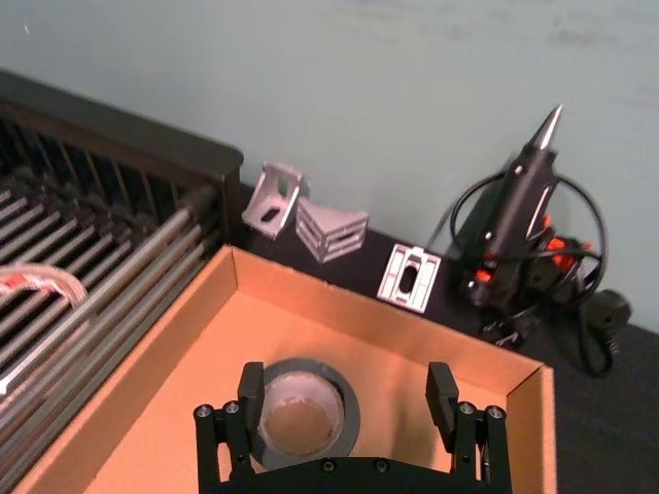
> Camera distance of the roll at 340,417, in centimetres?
21.1 centimetres.
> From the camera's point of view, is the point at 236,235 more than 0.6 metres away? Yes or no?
no
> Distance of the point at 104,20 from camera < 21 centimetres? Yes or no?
no
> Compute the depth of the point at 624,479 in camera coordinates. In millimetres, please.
Roughly 222 millimetres.
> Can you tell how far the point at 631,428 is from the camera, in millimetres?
Estimated at 243 millimetres.
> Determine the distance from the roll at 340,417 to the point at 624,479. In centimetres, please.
The distance is about 16.2 centimetres.
